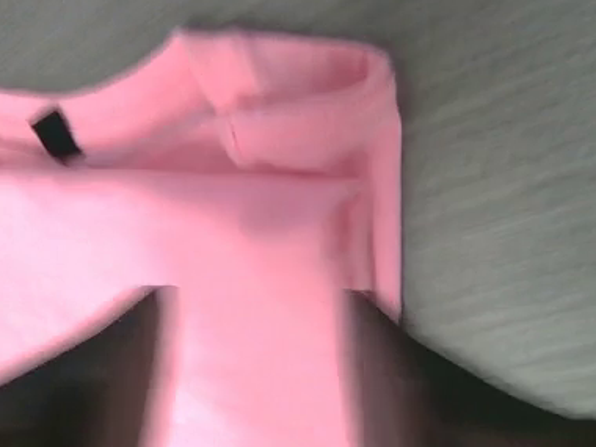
**Question:** What depth would a depth sensor at the camera report for the spot at (110, 300)? Use mm.
**Answer:** approx. 243 millimetres

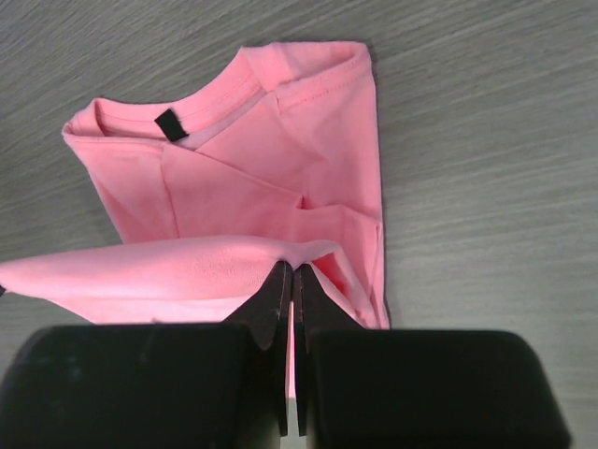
**Question:** What depth would a depth sensor at the camera report for the spot at (561, 110)? Use mm.
**Answer:** approx. 170 millimetres

